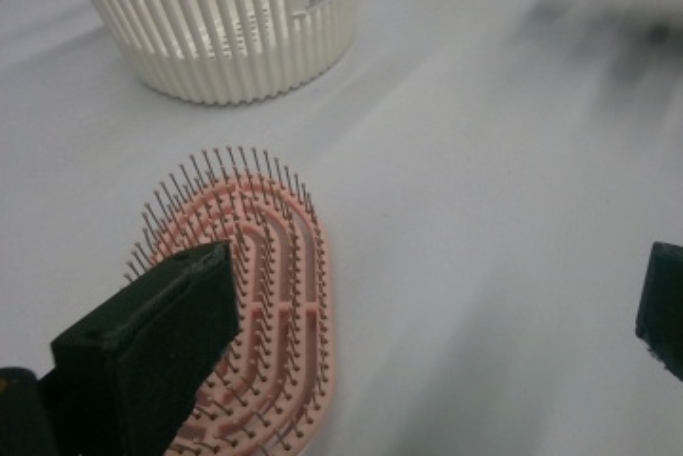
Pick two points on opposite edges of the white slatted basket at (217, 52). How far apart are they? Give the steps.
Physical size ~ 12.2 cm
Edge pixels: (122, 52), (344, 52)
Size in the image = 344 - 122 = 222 px
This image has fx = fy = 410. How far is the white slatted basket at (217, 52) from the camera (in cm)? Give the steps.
Depth = focal length * physical size / size in the image = 410 * 12.2 / 222 = 22.5 cm
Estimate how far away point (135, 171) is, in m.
0.20
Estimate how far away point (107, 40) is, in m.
0.27
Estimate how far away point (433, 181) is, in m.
0.21
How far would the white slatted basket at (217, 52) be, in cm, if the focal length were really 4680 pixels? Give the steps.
Depth = focal length * physical size / size in the image = 4680 * 12.2 / 222 = 257.2 cm
